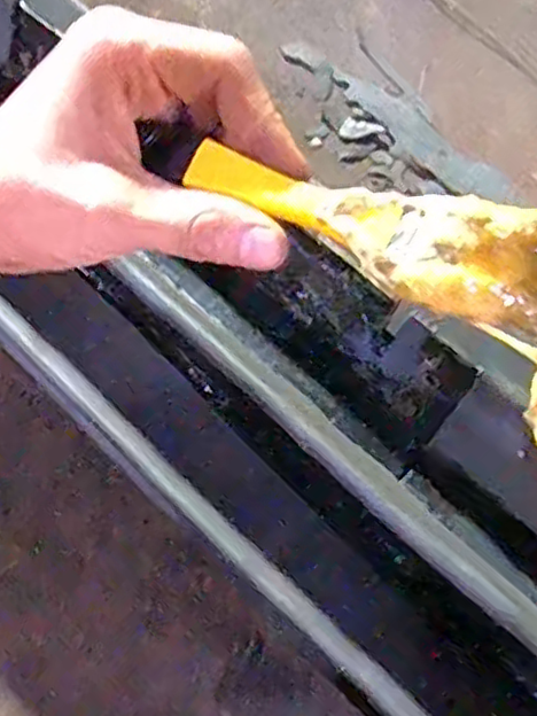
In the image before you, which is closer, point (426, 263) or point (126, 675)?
point (426, 263)

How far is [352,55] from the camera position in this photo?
3.203ft

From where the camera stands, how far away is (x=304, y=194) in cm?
23.7

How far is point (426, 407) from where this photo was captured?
0.41 metres

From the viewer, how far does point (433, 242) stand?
0.747ft

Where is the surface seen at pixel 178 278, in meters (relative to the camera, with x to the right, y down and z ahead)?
(-0.056, -0.048, 0.454)

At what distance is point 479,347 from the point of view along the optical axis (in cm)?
37.8

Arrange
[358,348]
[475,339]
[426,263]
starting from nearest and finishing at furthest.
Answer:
1. [426,263]
2. [475,339]
3. [358,348]

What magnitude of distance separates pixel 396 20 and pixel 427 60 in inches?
2.91

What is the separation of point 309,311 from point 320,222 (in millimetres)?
200

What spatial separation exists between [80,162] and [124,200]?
0.73 inches

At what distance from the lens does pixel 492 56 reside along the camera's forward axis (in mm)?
939

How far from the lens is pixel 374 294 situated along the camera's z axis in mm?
405

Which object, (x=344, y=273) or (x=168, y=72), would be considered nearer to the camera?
(x=168, y=72)

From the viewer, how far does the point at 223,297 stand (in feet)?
1.51

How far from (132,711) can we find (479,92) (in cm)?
78.9

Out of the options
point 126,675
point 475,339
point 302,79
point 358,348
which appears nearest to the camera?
point 475,339

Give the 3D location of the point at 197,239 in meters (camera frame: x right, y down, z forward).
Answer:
(-0.022, -0.037, 0.235)

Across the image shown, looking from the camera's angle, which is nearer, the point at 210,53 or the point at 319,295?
the point at 210,53

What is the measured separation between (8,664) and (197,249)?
1.650ft

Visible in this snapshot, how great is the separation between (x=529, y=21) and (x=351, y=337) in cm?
78.7

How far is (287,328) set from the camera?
17.54 inches

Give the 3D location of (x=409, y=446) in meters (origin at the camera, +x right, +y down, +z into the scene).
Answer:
(0.078, 0.050, 0.413)
